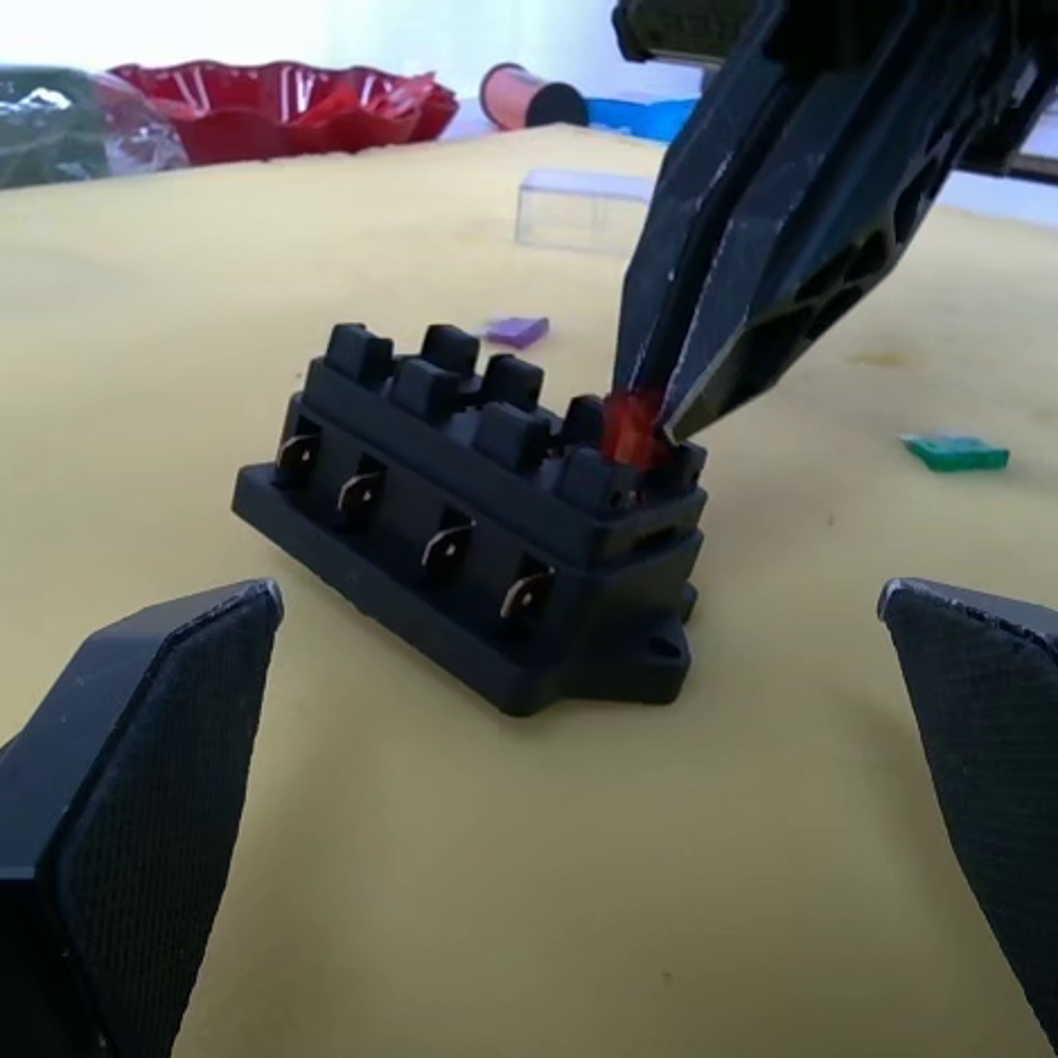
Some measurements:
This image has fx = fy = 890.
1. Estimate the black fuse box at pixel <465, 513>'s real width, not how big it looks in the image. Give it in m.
0.040 metres
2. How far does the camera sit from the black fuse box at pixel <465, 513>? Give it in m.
0.133 metres
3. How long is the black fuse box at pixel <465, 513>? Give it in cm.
7.5 centimetres
